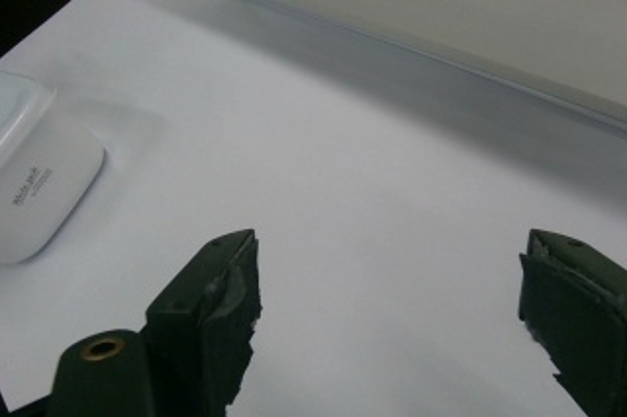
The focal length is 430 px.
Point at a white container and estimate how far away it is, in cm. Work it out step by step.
Location: (20, 159)
Endpoints: (21, 77), (21, 259)
Apparent size = 259 - 77 = 182 px
Actual size ≈ 11.4 cm
Depth = focal length · actual size / apparent size = 430 · 11.4 / 182 = 26.9 cm
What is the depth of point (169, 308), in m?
0.069
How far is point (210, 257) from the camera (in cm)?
8.8
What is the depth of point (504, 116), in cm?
22.6
